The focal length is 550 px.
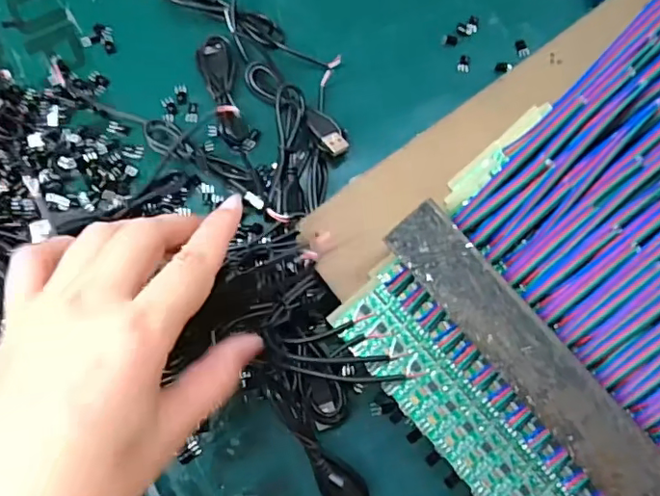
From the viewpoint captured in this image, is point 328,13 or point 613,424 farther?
point 328,13

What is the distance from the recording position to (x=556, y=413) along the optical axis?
0.234 metres

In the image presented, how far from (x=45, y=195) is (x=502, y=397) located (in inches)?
10.70

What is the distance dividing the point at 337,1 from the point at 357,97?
0.071 metres

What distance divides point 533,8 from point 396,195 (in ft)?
0.549

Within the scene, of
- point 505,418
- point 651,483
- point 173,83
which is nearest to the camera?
point 651,483

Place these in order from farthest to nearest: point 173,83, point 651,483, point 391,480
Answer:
point 173,83
point 391,480
point 651,483

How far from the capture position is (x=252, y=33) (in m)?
0.343

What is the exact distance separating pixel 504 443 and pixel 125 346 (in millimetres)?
173

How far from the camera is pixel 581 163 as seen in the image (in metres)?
0.244

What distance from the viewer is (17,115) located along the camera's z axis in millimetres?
339

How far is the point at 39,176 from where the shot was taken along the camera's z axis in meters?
0.326

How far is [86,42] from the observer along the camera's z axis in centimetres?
35.2

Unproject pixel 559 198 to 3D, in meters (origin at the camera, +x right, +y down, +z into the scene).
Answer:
(0.106, -0.023, 0.249)

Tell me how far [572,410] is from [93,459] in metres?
0.188

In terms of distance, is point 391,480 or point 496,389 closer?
point 496,389

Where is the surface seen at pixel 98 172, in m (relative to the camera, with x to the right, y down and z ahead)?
(-0.134, -0.044, 0.328)

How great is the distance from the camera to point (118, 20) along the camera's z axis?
14.04 inches

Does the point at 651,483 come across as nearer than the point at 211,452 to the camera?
Yes

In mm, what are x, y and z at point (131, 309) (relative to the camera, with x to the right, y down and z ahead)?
(-66, 21, 189)

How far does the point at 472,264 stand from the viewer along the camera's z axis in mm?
247

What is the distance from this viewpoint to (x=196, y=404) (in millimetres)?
214

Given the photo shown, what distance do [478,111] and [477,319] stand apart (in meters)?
0.117
